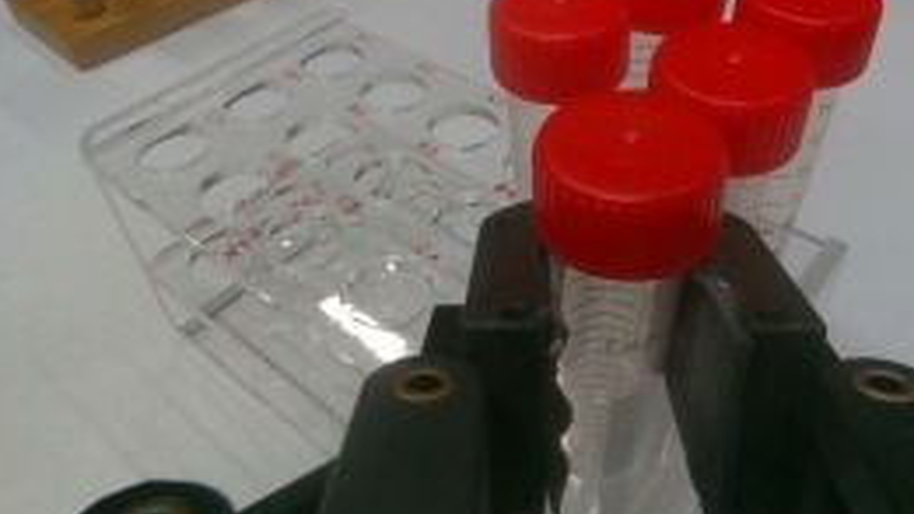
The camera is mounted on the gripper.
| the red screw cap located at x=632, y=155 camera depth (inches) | 2.6 |
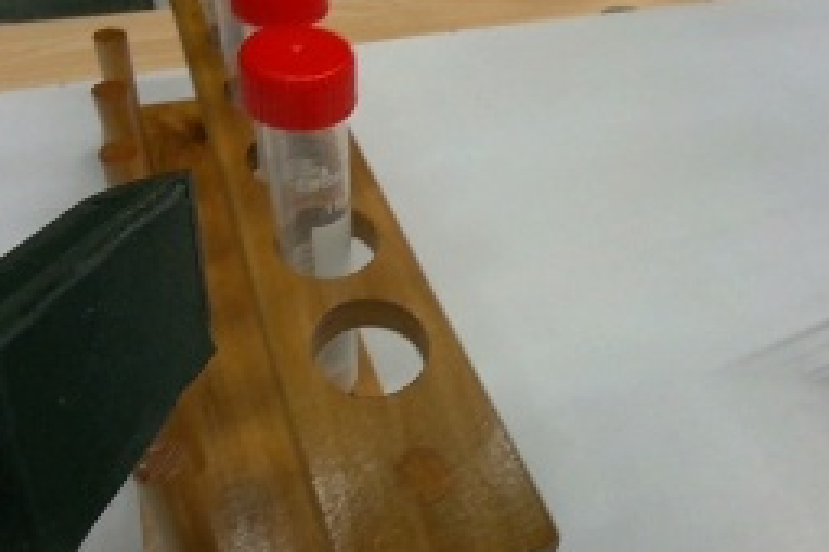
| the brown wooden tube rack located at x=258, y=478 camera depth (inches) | 7.2 |
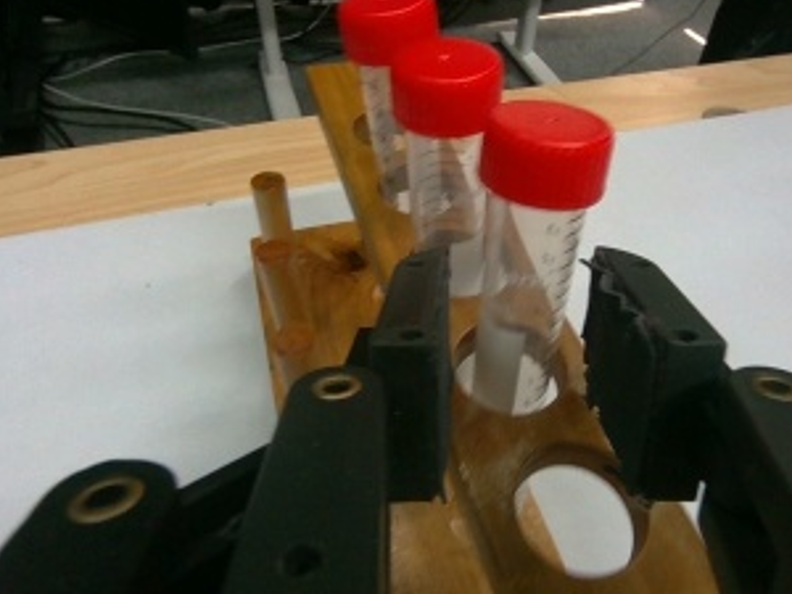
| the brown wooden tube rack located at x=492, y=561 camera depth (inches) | 3.5 |
